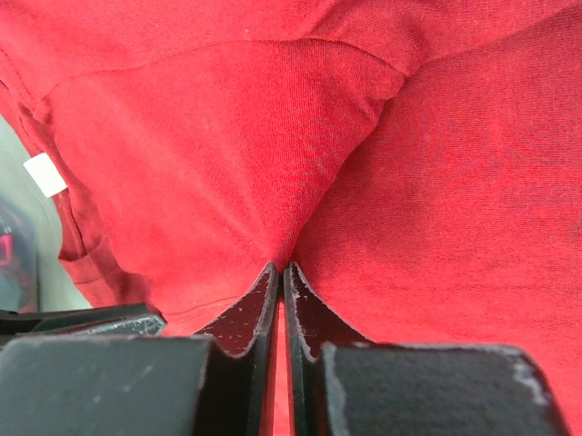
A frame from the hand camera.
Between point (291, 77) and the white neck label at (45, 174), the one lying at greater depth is the white neck label at (45, 174).
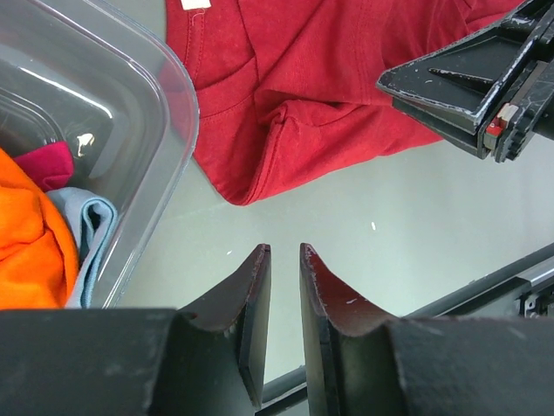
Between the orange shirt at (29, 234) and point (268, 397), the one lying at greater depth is point (268, 397).
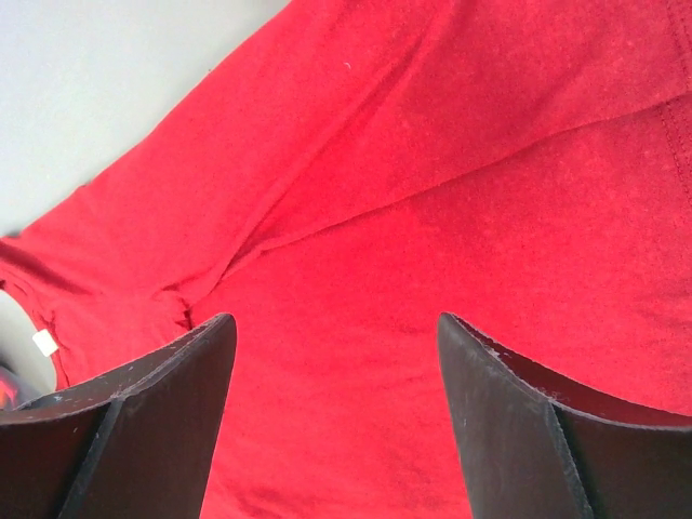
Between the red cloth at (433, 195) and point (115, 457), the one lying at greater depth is the red cloth at (433, 195).
